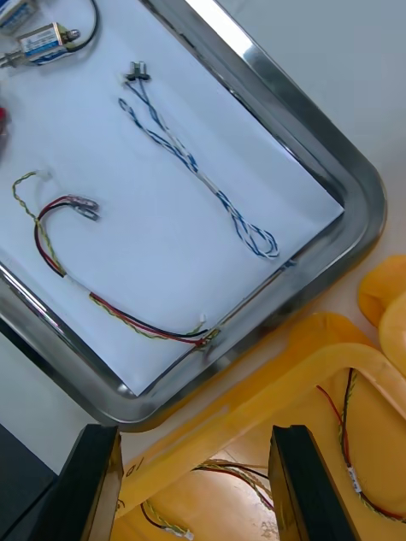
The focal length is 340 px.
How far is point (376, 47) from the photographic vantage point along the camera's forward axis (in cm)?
19.7

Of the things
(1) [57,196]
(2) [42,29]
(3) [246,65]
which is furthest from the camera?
(1) [57,196]

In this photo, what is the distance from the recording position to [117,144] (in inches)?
9.04

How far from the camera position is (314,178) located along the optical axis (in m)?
0.216

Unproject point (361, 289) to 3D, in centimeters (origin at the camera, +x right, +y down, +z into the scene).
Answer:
(10.8, 1.3, 23.1)

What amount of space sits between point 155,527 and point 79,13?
42.4cm

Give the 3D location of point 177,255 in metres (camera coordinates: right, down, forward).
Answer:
(-0.019, -0.010, 0.243)

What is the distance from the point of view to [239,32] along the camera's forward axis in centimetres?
17.8

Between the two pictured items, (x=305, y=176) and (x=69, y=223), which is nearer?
(x=305, y=176)

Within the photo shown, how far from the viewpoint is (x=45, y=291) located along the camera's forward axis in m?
0.268

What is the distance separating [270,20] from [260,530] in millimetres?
395

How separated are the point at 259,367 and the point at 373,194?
14.7cm

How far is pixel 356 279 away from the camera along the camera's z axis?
23.3 cm

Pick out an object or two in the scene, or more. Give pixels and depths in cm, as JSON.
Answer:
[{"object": "bin wall", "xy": [255, 400], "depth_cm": 19.3}]

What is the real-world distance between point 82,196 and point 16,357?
0.534 ft

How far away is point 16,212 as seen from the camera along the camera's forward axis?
0.832 feet

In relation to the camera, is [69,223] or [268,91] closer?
[268,91]

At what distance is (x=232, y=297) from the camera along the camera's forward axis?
0.804 feet
